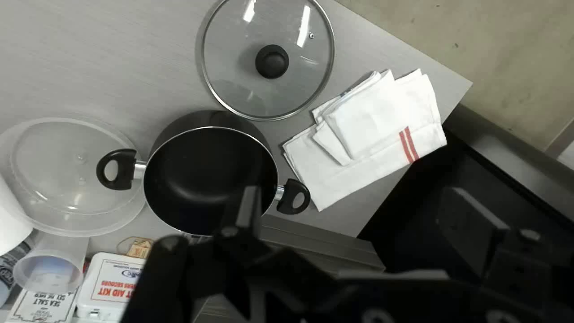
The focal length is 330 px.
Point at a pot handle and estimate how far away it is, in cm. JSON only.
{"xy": [293, 187], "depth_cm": 65.4}
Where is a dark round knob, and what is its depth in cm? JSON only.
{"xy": [271, 59], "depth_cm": 55.2}
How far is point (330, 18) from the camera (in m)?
0.59
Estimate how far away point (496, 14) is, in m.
1.41
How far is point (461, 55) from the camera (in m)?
1.47
